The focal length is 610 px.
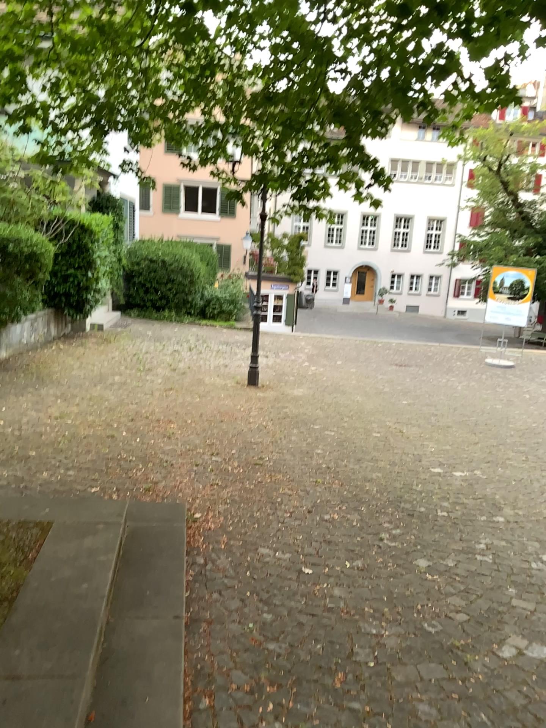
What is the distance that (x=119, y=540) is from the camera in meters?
3.04

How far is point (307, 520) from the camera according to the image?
411 centimetres

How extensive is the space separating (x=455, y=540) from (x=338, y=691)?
179 centimetres

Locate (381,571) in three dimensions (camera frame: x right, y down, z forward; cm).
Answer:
(60, 119, 342)

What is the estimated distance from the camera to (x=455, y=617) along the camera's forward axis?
299cm

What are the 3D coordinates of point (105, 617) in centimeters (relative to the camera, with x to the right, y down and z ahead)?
(-68, 103, 244)

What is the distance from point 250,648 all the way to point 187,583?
25.4 inches

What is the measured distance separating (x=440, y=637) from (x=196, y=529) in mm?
1627

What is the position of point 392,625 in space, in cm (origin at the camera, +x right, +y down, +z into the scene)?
(56, 125, 288)

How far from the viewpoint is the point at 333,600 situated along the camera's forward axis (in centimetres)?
308

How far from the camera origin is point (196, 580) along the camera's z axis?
3.20 m

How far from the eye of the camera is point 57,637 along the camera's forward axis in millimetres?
2199

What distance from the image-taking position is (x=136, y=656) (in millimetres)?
2357

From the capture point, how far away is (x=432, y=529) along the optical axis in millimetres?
4090

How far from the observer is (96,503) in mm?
3400
